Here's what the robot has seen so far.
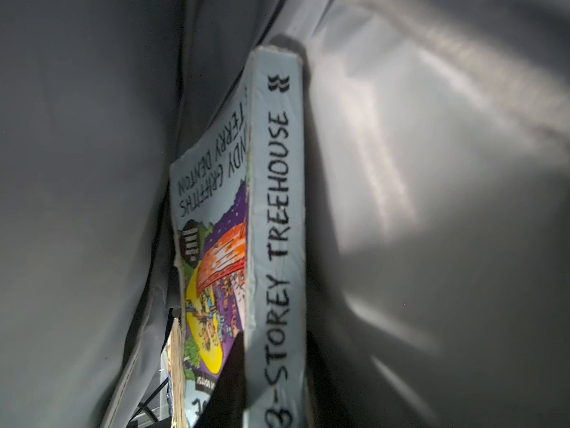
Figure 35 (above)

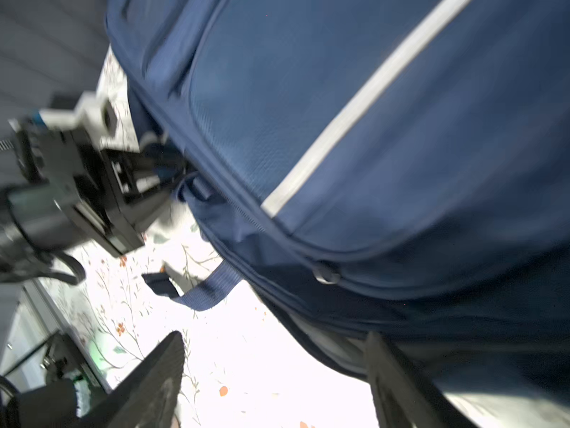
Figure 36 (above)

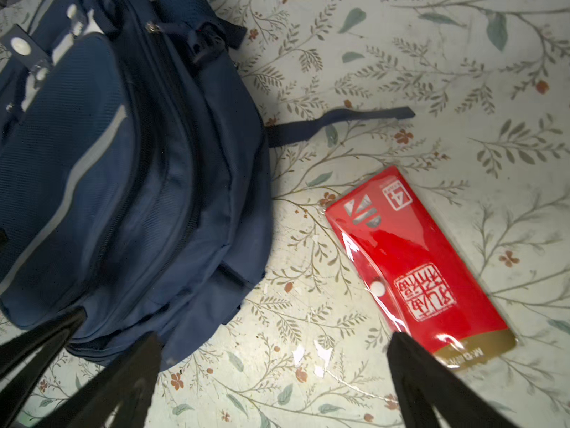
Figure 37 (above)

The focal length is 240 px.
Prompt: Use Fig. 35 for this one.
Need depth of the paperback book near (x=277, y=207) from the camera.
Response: 0.073 metres

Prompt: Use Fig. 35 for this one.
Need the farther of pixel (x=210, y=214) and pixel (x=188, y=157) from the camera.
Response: pixel (x=188, y=157)

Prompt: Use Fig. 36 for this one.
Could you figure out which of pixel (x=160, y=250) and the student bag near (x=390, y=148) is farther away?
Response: pixel (x=160, y=250)

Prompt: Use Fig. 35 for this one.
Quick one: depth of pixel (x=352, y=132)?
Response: 0.070 metres

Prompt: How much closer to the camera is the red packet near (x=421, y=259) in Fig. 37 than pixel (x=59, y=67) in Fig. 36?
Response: 0.200 metres

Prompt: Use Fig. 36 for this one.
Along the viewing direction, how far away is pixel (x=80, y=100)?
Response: 0.220 metres

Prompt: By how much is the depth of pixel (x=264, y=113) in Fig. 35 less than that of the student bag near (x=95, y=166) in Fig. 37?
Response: 0.093 metres

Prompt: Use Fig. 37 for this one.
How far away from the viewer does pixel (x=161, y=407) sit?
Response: 0.287 metres

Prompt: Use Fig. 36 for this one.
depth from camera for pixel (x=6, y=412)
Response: 0.240 metres

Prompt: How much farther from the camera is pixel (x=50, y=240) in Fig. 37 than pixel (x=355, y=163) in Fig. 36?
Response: 0.090 metres

